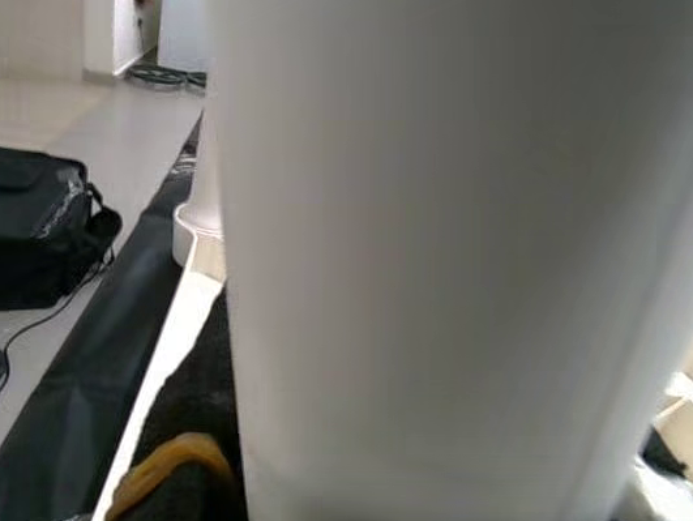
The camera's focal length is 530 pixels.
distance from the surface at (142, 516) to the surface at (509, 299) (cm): 5.1
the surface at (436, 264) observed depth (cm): 5.1
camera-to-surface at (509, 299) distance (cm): 5.3
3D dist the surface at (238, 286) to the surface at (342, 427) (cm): 2.1
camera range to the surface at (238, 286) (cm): 6.3
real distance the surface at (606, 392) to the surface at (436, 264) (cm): 2.8
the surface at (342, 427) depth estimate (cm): 6.3
